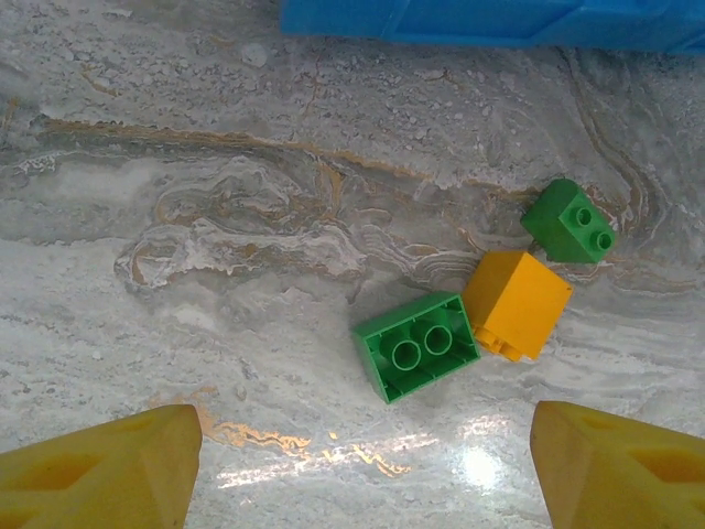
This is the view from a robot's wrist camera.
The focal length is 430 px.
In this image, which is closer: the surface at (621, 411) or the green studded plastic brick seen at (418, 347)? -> The green studded plastic brick seen at (418, 347)
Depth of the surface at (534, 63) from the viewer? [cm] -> 22 centimetres
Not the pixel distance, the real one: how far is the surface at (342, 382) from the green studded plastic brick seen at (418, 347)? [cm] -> 4 centimetres
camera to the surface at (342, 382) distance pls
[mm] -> 201 millimetres
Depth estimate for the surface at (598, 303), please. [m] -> 0.24 metres
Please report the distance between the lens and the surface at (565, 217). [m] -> 0.20 metres
